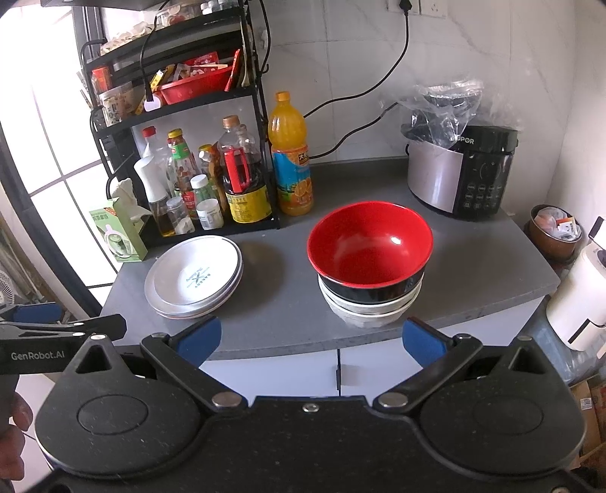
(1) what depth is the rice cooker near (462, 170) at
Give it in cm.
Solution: 51.2 cm.
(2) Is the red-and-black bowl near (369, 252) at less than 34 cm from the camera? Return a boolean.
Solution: False
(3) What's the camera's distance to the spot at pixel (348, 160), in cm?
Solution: 78.5 cm.
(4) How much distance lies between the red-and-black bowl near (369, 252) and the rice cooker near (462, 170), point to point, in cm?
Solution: 29.1 cm.
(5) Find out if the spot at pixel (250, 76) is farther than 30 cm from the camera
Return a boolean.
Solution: True
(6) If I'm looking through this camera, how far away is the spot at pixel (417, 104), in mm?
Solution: 516 mm.
